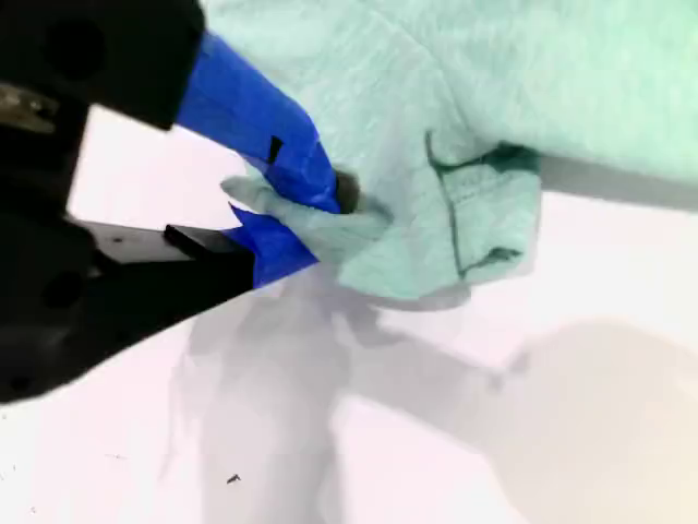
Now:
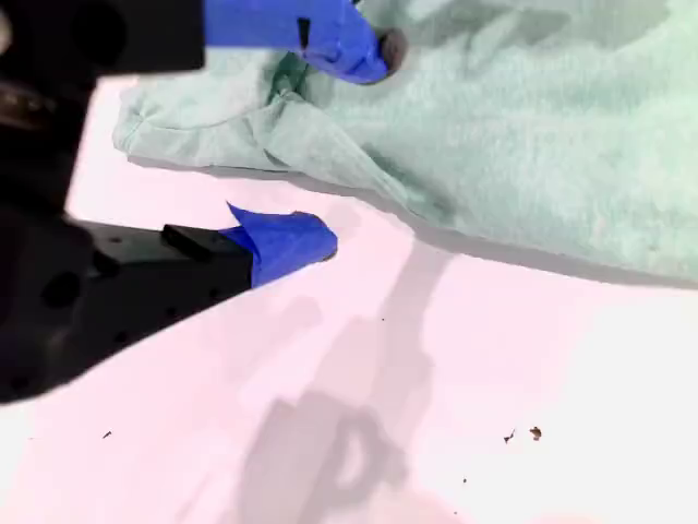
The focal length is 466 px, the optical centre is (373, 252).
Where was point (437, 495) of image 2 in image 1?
out of view
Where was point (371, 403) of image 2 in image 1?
out of view
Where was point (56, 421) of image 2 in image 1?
[192, 458]
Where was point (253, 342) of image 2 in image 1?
[586, 406]
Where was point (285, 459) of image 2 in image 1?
out of view
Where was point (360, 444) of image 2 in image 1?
out of view
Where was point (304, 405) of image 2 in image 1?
out of view
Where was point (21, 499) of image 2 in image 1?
out of view
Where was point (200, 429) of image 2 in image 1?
out of view
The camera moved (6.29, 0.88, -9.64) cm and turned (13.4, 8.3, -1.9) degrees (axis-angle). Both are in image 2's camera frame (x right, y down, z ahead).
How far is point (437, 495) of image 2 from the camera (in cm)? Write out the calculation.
In image 1: out of view, so can't triangulate
Depth: about 12.4 cm
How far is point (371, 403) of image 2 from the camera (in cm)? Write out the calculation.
In image 1: out of view, so can't triangulate
Depth: about 13.9 cm
